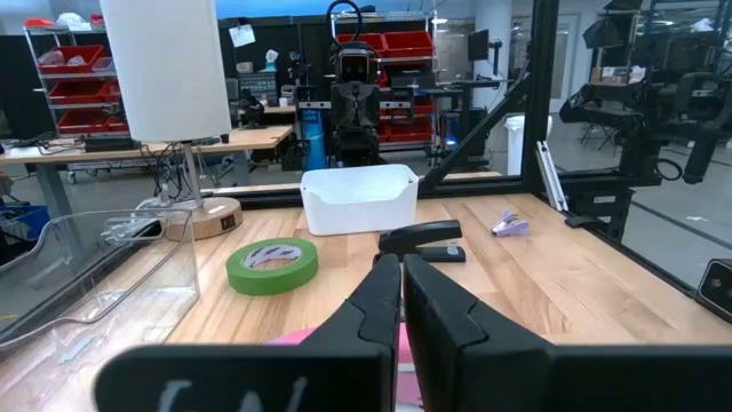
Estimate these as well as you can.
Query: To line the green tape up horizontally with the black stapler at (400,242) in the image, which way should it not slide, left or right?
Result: Left
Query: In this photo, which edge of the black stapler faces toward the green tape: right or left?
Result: Left
